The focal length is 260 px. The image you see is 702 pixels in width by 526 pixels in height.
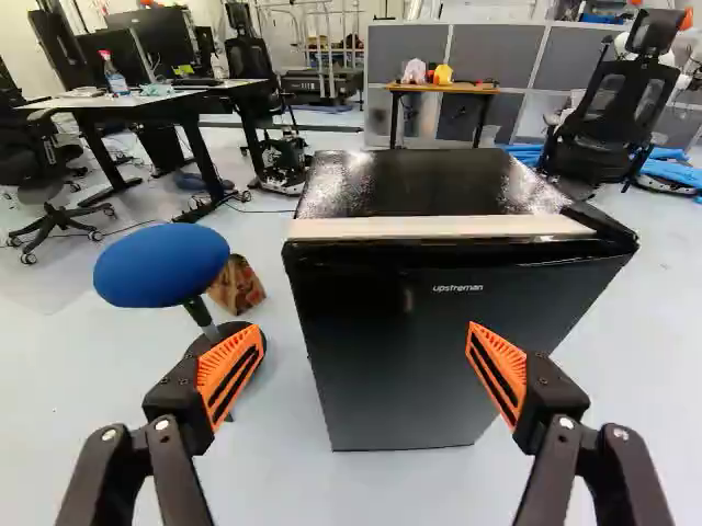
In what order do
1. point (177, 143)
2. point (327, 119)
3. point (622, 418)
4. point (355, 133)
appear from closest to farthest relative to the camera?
point (622, 418) → point (177, 143) → point (355, 133) → point (327, 119)

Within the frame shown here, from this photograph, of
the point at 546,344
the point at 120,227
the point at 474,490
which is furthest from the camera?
the point at 120,227

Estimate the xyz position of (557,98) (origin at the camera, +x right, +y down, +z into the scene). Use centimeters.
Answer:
(193.9, -173.3, 254.3)

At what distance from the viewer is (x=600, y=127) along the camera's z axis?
1.41 metres

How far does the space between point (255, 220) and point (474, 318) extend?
1862 mm

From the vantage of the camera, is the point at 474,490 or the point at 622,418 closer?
the point at 474,490

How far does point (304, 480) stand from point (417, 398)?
48.8cm

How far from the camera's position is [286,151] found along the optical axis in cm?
214.2

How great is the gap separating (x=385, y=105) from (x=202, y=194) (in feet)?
7.21

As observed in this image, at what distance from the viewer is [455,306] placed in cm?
38.3

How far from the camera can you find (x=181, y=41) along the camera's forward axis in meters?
1.54

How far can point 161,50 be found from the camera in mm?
1549

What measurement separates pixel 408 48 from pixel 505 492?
3360 mm

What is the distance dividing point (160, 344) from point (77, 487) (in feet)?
4.41

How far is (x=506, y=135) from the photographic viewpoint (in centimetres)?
285.9

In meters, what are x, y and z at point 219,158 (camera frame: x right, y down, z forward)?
(-1.643, -1.331, 3.026)

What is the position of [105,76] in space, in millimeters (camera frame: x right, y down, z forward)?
(-1459, -1124, 1431)

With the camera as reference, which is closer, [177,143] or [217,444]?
[217,444]

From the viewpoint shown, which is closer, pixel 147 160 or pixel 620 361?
pixel 620 361

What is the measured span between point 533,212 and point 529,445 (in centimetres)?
37.0

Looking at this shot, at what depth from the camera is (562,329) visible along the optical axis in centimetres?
43.4

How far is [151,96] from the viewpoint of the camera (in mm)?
1349

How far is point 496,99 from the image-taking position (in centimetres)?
266.3
